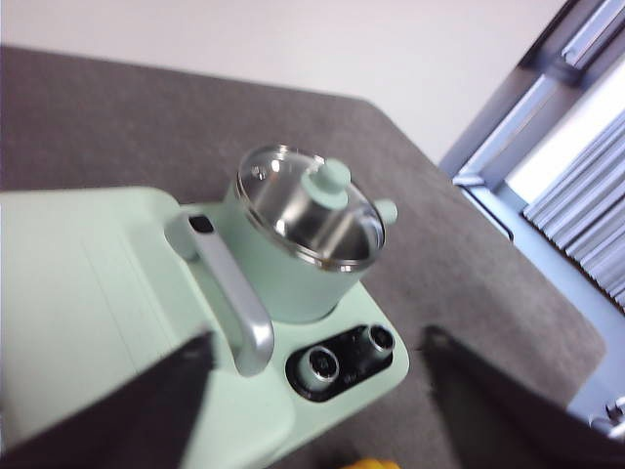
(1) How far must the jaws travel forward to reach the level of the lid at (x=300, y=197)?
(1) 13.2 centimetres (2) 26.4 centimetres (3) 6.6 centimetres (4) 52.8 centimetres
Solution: 2
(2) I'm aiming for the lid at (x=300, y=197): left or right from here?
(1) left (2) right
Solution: 1
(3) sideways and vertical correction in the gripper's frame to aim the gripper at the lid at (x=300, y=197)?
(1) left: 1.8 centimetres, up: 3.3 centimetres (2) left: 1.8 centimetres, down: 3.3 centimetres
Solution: 2
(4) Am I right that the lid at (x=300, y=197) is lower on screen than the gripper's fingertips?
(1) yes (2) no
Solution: 2
